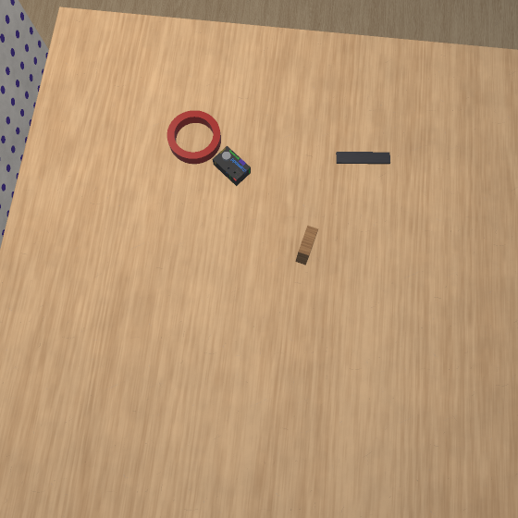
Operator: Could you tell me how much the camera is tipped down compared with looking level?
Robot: Roughly 75 degrees
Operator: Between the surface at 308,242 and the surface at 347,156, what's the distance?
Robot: Roughly 22.3 cm
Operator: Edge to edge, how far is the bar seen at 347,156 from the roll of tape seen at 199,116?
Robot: Roughly 22.9 cm
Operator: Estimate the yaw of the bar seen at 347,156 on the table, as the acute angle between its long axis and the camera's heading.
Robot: Roughly 90 degrees
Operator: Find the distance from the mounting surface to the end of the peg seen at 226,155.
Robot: Roughly 0.8 cm
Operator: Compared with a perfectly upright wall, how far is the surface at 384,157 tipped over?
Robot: Roughly 88 degrees
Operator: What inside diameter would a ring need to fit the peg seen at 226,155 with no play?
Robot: Roughly 1.7 cm
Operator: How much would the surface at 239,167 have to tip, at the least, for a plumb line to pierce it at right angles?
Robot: Roughly 2 degrees
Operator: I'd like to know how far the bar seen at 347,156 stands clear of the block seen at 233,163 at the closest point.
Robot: Roughly 16.9 cm
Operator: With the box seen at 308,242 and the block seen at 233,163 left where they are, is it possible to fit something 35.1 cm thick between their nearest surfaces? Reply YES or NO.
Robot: NO
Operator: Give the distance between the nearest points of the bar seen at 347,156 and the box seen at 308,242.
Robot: Roughly 16.4 cm
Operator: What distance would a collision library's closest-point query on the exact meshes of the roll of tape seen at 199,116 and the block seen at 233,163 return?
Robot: Roughly 1.3 cm
